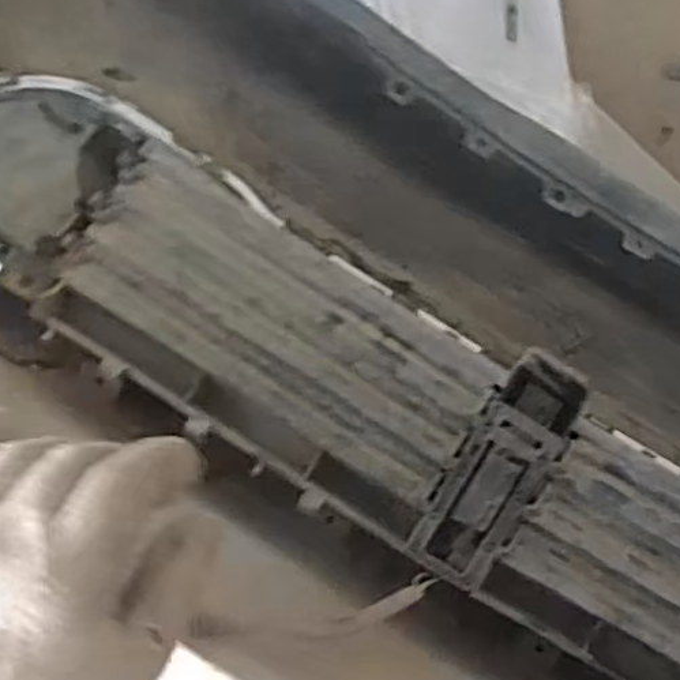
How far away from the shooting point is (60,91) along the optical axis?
786 millimetres

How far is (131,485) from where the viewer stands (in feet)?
1.067

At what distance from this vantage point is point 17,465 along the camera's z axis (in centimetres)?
34.2

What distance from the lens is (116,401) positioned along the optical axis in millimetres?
694

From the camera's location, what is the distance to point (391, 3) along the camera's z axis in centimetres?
83.1

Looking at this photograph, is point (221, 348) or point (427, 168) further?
point (427, 168)

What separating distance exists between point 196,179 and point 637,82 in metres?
0.433

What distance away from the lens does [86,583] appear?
30.4 cm

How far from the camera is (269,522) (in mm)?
682

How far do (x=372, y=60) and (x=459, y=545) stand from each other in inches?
15.24

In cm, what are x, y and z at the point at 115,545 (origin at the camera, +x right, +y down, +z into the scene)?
(-7.9, 7.5, 31.4)

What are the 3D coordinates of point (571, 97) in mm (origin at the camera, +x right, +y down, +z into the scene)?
(212, -215, 792)

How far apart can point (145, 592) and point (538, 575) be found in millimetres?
311

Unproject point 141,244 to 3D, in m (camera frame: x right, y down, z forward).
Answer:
(-0.132, -0.060, 0.643)

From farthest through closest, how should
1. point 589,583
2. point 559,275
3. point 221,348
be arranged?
point 559,275
point 221,348
point 589,583

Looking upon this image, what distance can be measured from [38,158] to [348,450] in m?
0.337

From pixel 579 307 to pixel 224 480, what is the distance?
1.129 ft

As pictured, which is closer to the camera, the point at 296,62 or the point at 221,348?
the point at 221,348

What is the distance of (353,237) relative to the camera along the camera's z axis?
0.800 metres

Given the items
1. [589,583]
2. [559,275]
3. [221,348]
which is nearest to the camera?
[589,583]

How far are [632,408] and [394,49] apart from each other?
1.172 feet

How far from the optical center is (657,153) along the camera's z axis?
2.638ft
